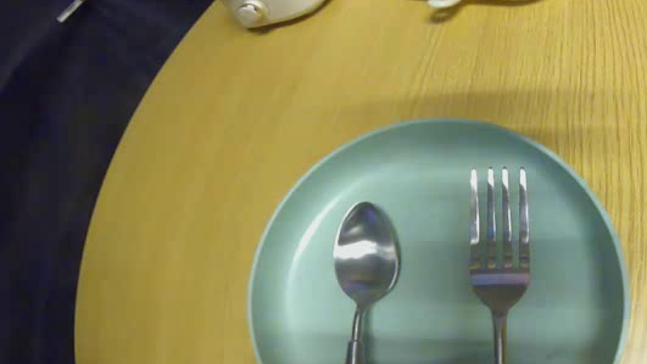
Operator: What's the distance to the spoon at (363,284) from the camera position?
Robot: 213 mm
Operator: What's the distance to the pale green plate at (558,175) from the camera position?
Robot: 174 mm
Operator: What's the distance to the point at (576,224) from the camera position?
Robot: 164 mm
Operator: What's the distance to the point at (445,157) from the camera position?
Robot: 221 mm
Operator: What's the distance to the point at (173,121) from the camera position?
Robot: 458 mm
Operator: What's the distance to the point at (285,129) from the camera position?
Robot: 329 mm
